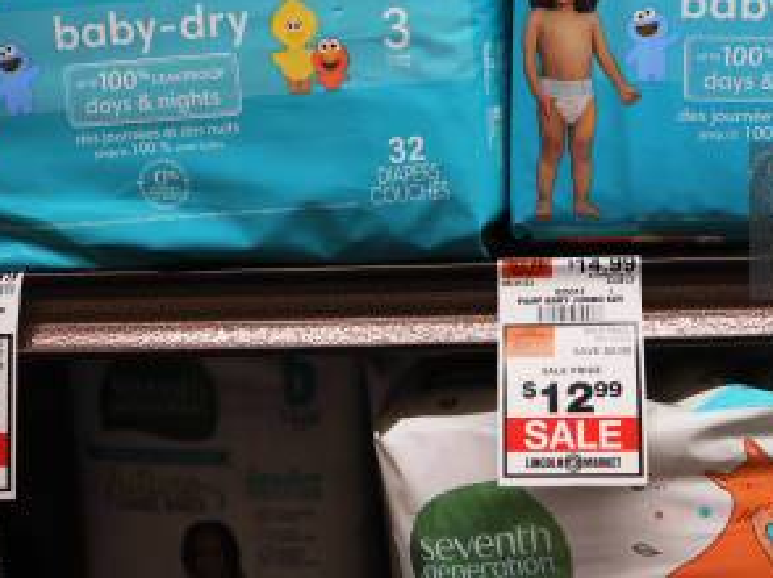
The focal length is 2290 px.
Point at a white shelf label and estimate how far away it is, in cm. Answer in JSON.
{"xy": [571, 371], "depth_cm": 104.5}
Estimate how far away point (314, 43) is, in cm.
105.5
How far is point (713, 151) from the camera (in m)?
1.059
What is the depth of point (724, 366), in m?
1.116
